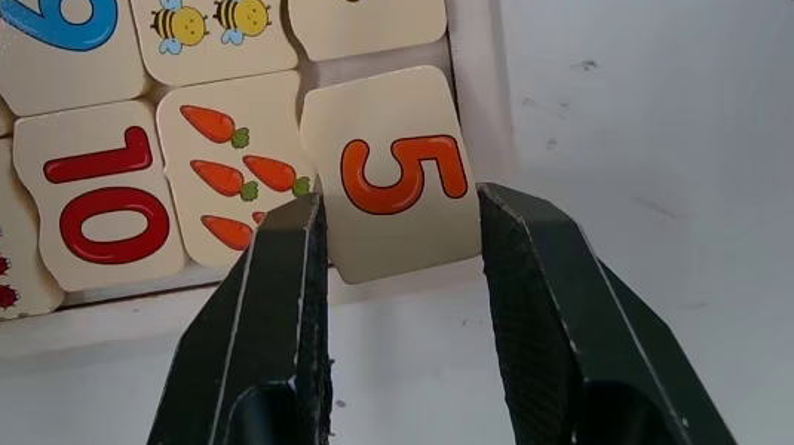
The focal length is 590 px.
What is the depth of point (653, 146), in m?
0.116
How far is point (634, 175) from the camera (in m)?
0.117
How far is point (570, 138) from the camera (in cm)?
11.4
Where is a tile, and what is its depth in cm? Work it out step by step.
Location: (382, 137)
Opposite edges: (368, 79), (414, 269)
Size in the image = √((414 − 368)² + (269 − 79)²) = 195 px
True size ≈ 3.5 cm
Distance from the camera = focal length × true size ÷ size in the image = 590 × 3.5 ÷ 195 = 10.6 cm
